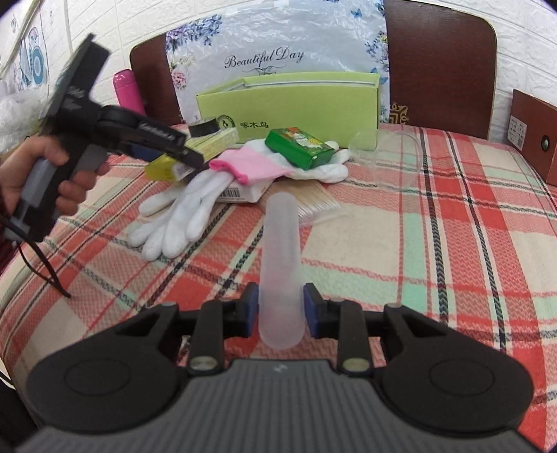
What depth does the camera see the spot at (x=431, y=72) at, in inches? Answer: 13.3 inches.
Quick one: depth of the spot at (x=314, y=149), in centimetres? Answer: 27.9 centimetres.
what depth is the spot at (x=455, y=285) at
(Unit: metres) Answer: 0.159 metres.
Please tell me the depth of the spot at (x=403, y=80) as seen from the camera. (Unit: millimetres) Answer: 371 millimetres.
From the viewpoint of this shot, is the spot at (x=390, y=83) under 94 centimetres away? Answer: Yes.
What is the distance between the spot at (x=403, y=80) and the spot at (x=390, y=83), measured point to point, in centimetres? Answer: 2.7 centimetres.
